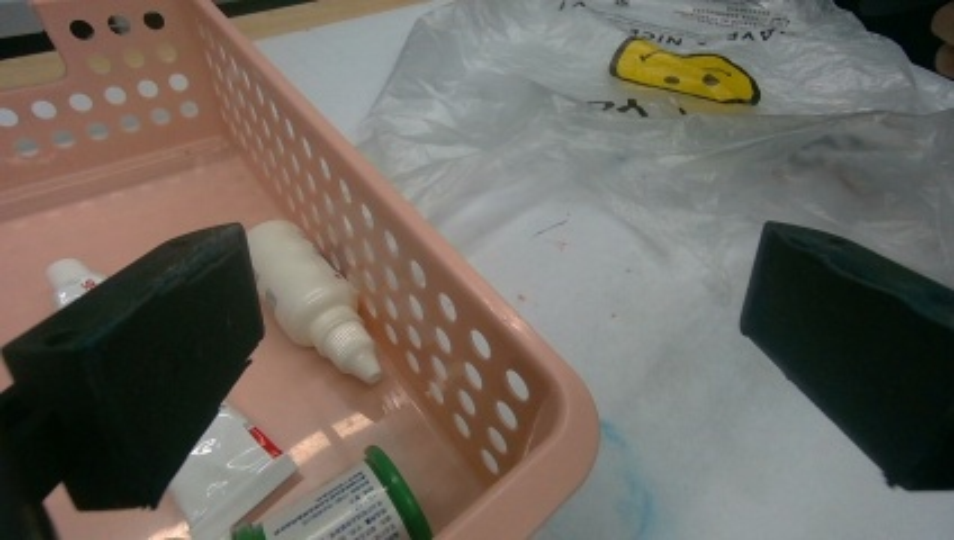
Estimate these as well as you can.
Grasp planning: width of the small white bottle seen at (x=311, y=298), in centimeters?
Maybe 2.9 cm.

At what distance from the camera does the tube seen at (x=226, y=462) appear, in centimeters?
The tube seen at (x=226, y=462) sits about 16.1 cm away.

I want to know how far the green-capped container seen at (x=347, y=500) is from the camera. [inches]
It's roughly 5.2 in from the lens.

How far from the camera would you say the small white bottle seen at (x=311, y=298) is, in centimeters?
The depth is 18.3 cm.

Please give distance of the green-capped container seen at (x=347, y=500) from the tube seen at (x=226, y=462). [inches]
It's about 2.2 in.

